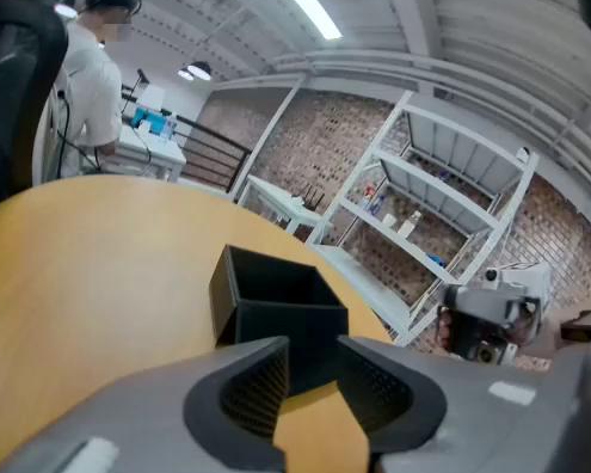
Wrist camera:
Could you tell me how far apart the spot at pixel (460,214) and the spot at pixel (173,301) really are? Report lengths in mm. 1546 mm.
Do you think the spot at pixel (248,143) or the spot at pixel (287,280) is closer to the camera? The spot at pixel (287,280).
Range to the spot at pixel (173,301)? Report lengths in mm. 231 mm.
